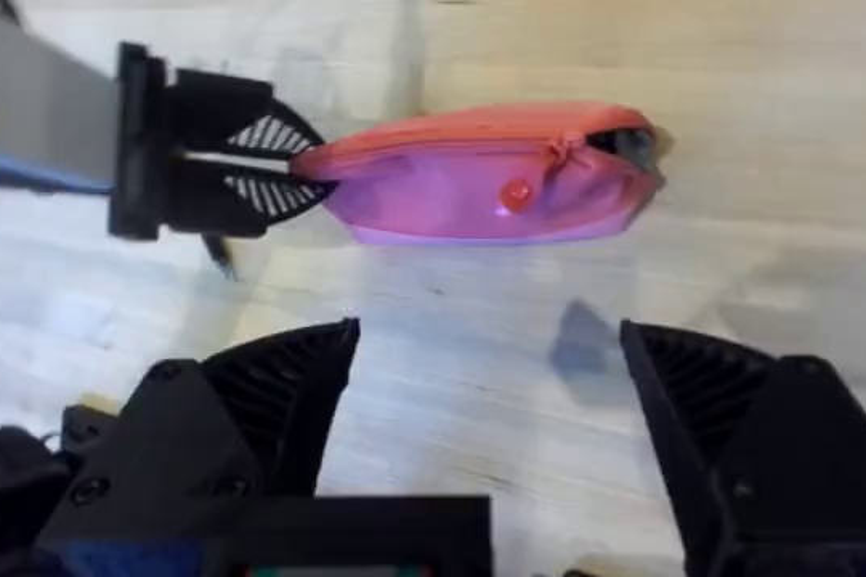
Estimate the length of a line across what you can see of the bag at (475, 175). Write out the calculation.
Physical span ≈ 8.4 cm
Edges: (474, 109), (478, 242)
Span in pixels = √((478 - 474)² + (242 - 109)²) = 133 px
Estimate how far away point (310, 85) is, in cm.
47.2
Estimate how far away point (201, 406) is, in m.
0.129
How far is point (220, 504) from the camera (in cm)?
10.3
